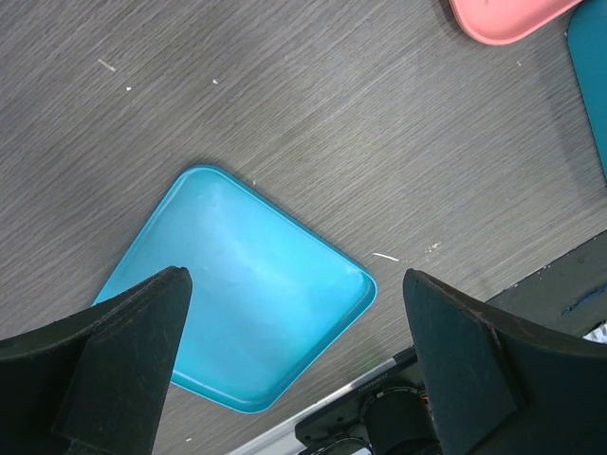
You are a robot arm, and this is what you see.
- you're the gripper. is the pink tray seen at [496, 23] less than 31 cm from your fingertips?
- Yes
